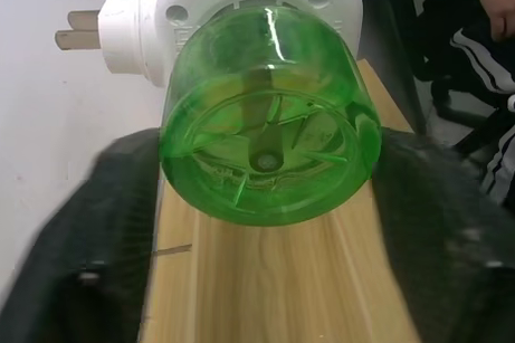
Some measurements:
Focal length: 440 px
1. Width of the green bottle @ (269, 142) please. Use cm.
roughly 4 cm
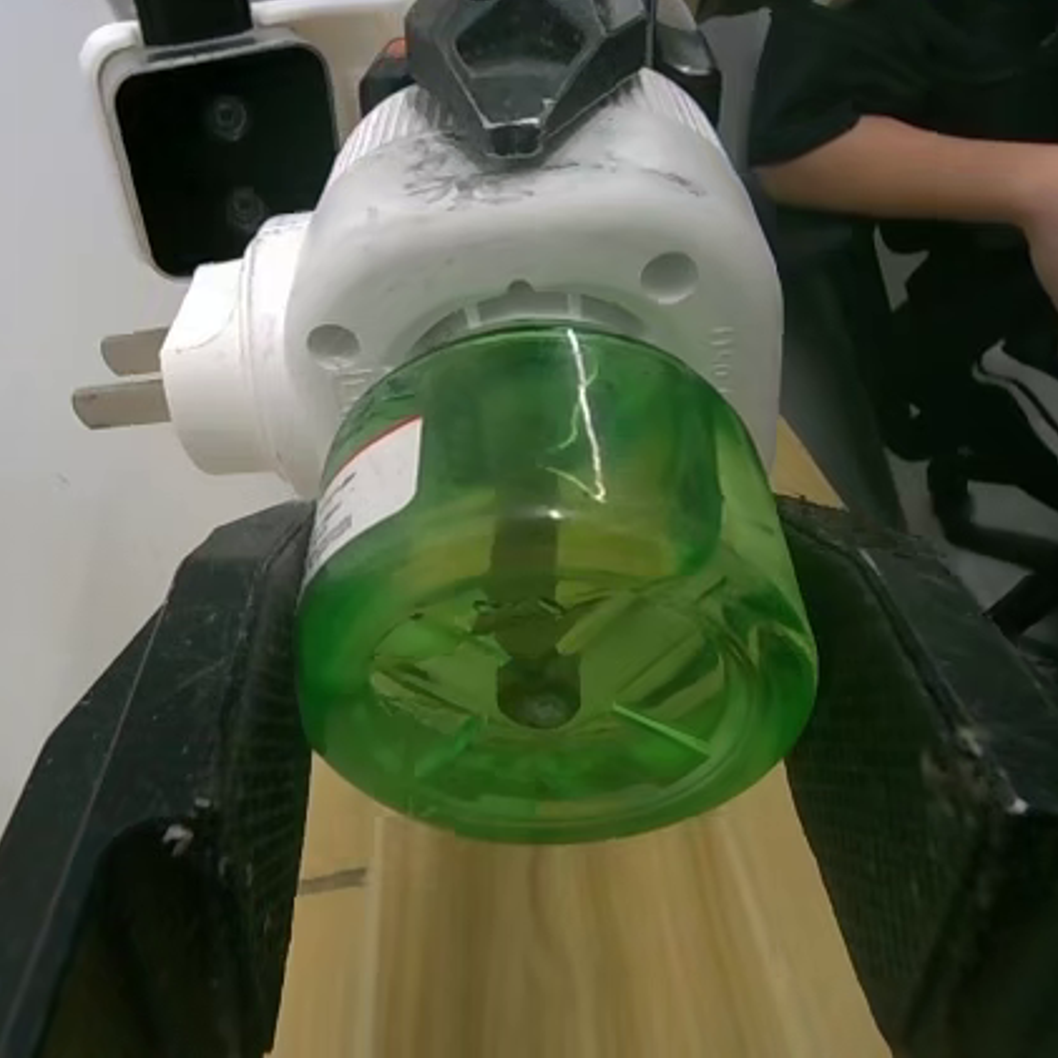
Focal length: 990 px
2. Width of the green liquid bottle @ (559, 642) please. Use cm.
roughly 4 cm
